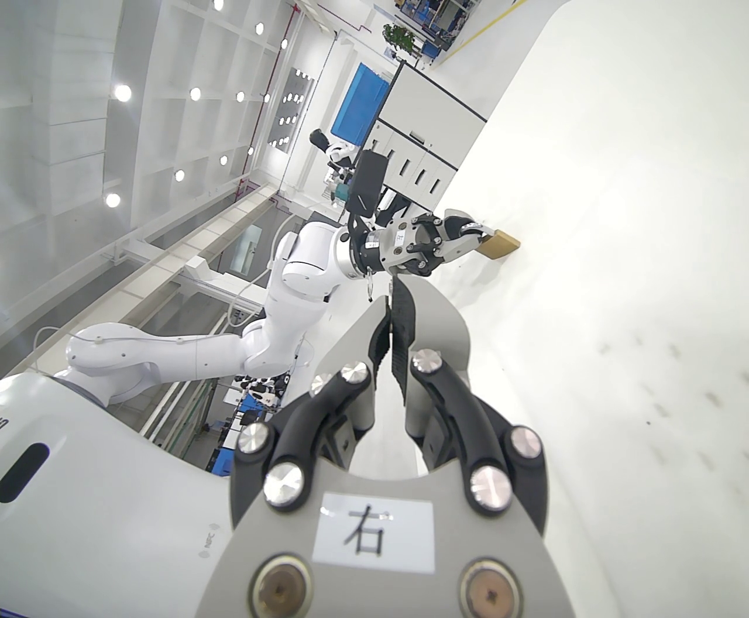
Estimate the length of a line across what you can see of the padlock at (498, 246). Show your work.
Real size ~ 3.6 cm
Opposite edges: (487, 257), (510, 236)
Size in pixels = sqrt((510 - 487)**2 + (257 - 236)**2) = 31 px
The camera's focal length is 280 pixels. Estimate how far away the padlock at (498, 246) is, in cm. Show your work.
Distance = focal length * real size / size in pixels = 280 * 3.6 / 31 = 32.5 cm
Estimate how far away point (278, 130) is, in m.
5.791
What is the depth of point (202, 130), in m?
4.508
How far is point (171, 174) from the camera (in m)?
4.298
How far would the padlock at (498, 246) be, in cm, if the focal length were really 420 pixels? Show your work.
Distance = focal length * real size / size in pixels = 420 * 3.6 / 31 = 48.8 cm
